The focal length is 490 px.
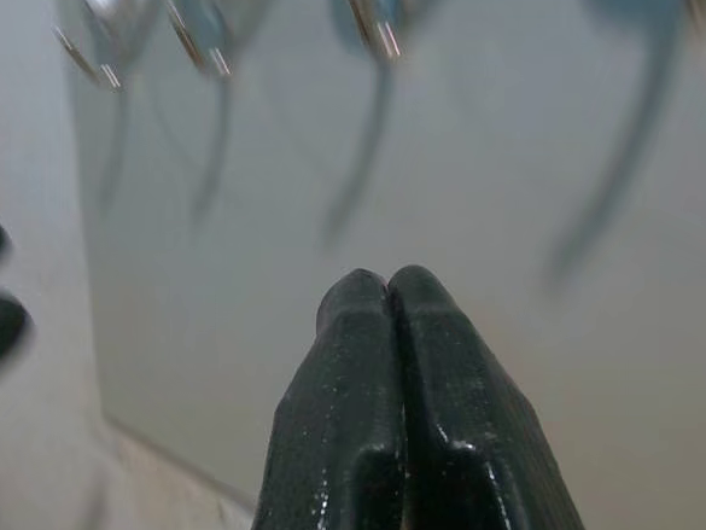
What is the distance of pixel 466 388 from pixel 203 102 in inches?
5.85

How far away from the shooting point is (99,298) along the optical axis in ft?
0.79

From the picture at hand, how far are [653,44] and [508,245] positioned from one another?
0.164ft

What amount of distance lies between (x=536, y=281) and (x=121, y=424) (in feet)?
0.74

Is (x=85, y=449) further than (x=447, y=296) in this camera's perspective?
Yes

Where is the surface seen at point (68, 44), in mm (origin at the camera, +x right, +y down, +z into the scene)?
(-129, -100, 219)

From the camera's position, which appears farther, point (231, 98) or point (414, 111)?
point (231, 98)

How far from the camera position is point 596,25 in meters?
0.10

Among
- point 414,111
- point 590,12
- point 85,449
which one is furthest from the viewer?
point 85,449

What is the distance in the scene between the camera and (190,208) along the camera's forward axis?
18.6 centimetres

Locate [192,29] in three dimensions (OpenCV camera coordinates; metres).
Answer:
(-0.056, -0.082, 0.169)

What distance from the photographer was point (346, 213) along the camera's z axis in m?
0.14

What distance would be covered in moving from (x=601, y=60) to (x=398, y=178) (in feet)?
0.18

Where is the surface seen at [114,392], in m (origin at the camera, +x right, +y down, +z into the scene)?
(-0.123, 0.066, 0.250)

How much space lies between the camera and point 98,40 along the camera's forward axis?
204 mm

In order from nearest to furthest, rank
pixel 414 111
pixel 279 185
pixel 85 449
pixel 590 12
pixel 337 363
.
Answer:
pixel 337 363, pixel 590 12, pixel 414 111, pixel 279 185, pixel 85 449

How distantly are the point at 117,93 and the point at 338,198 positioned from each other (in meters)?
0.12

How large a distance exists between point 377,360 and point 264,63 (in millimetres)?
120

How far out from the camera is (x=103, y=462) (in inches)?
10.70

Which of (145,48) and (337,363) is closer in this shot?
(337,363)

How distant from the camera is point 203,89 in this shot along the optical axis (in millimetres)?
171

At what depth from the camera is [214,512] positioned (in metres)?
0.22

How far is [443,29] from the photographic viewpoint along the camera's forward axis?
119mm
